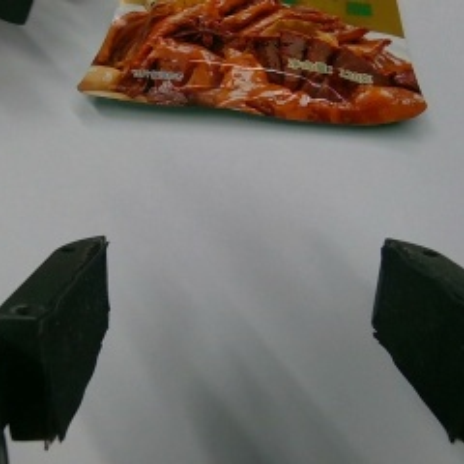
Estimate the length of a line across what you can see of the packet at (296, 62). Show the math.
Physical size ≈ 16.1 cm
Endpoints: (93, 62), (408, 62)
Size in the image = 408 − 93 = 315 px
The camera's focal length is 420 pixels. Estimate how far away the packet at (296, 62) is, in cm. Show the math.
Depth = focal length × physical size ÷ size in the image = 420 × 16.1 ÷ 315 = 21.5 cm
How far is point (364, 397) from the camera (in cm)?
13.4
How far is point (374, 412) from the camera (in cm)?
13.1
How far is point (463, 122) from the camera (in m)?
0.20
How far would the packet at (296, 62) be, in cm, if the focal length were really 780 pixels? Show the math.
Depth = focal length × physical size ÷ size in the image = 780 × 16.1 ÷ 315 = 39.9 cm
